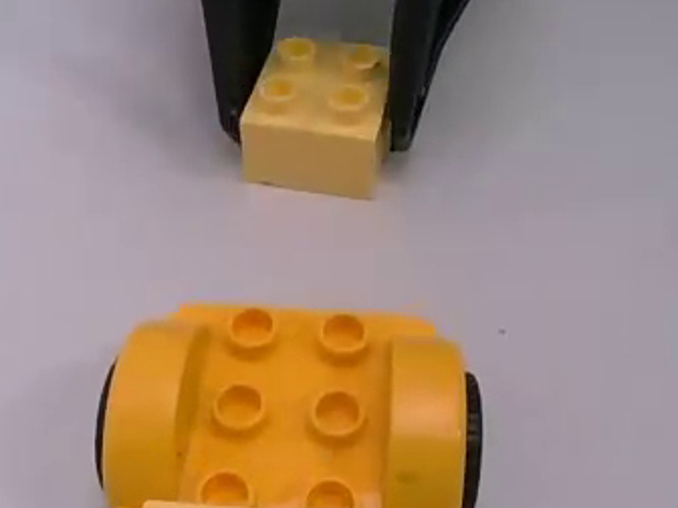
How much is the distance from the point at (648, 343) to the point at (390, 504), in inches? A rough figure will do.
3
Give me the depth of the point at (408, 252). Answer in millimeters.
184
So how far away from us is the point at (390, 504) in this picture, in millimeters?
117
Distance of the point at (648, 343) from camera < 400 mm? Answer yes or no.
Yes.
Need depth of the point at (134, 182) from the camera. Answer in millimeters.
199
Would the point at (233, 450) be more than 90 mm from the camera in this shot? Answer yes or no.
Yes.
